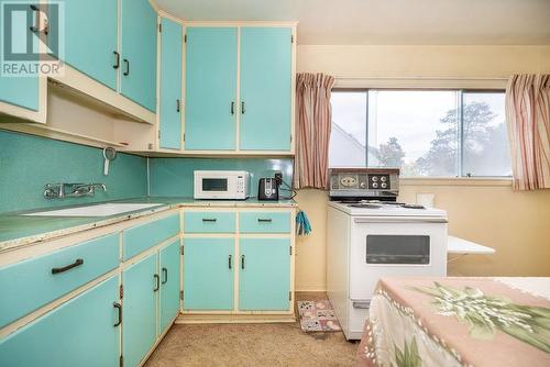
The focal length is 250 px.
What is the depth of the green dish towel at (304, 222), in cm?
229.7
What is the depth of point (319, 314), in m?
2.064
